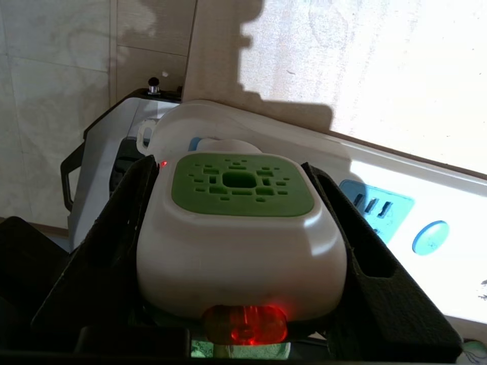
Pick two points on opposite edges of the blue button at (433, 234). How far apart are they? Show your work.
Physical size ≈ 2.2 cm
Edge pixels: (416, 252), (446, 222)
Size in the image = √((446 − 416)² + (252 − 222)²) = 42 px
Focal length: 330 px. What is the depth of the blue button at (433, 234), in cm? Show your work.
Depth = focal length × physical size / size in the image = 330 × 2.2 / 42 = 17.3 cm
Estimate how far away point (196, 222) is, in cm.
7.4
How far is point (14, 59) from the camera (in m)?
1.03
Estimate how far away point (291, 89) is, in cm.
16.1
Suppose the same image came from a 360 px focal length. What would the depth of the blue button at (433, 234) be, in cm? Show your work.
Depth = focal length × physical size / size in the image = 360 × 2.2 / 42 = 18.9 cm
